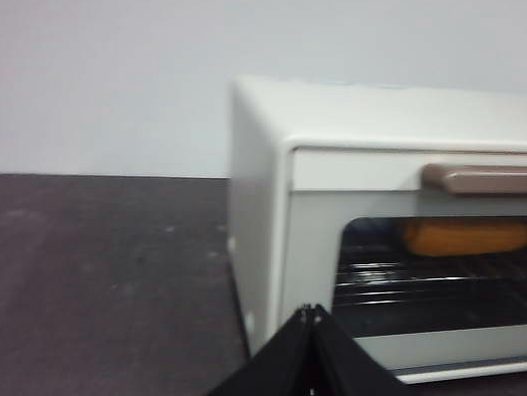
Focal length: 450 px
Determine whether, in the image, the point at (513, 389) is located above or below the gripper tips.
The point at (513, 389) appears below the gripper tips in the image.
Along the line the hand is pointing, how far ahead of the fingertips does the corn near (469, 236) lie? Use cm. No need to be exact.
Approx. 24 cm.
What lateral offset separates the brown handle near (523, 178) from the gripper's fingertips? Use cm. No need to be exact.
Should be 11 cm right.
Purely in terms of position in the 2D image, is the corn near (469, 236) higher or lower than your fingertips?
In the 2D image, the corn near (469, 236) appears higher than the fingertips.
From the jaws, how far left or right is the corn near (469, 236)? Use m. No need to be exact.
Around 0.13 m right.
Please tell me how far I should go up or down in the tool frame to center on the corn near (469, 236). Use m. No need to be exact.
It's 0.07 m down.
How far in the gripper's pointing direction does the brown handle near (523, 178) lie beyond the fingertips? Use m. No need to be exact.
Roughly 0.13 m ahead of the tips.
